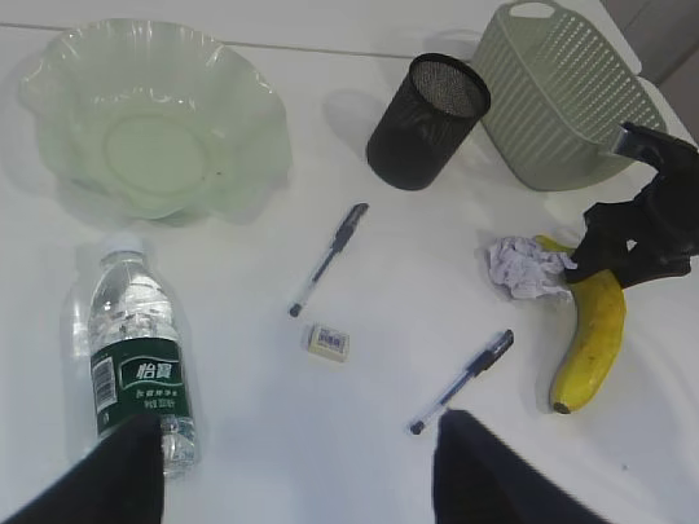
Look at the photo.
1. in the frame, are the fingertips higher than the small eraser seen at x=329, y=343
no
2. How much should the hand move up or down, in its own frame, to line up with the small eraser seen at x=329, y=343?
down: 15.2 centimetres
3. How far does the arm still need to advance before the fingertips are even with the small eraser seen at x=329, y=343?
36.0 centimetres
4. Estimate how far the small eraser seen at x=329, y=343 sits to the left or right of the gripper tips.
right: 2.8 centimetres
